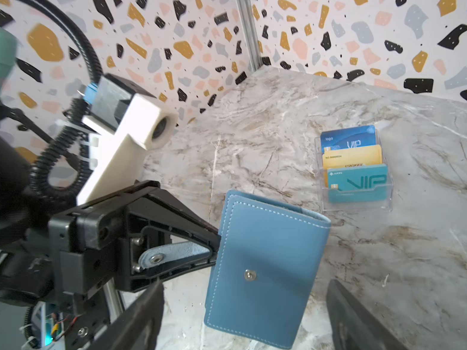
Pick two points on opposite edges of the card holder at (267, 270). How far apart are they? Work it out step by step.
Actual span ≈ 7.4 cm
Edges: (216, 257), (313, 284)
Apparent span = √((313 - 216)² + (284 - 257)²) = 101 px
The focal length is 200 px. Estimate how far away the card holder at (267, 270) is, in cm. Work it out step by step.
Depth = focal length × actual span / apparent span = 200 × 7.4 / 101 = 14.7 cm
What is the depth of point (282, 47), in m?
0.673
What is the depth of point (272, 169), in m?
0.436
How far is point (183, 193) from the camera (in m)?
0.469
